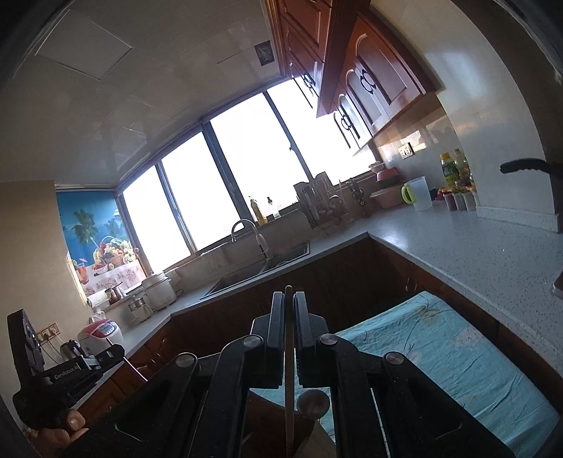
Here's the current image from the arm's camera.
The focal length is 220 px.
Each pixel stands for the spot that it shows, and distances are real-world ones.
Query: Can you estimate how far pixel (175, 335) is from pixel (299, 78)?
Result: 2.12 meters
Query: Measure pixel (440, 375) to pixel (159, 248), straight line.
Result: 2.42 meters
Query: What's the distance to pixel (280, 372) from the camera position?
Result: 0.07 meters
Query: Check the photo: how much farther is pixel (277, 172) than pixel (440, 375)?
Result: 1.58 meters
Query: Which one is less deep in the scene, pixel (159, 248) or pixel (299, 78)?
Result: pixel (299, 78)
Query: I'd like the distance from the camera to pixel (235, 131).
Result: 1.79 meters
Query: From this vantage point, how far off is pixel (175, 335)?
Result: 1.26 meters
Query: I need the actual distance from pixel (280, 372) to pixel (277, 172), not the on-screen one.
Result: 1.86 meters
